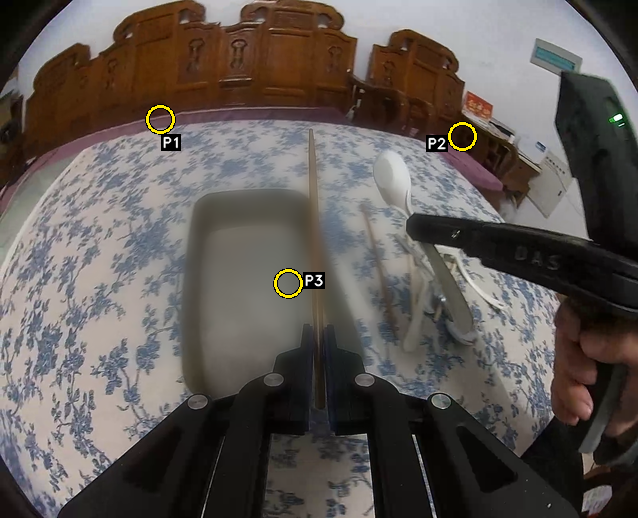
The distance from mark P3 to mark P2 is 164.5 centimeters.
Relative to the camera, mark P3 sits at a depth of 24.6 centimeters.
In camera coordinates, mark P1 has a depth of 78.7 centimeters.
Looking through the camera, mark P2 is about 122.6 centimeters away.
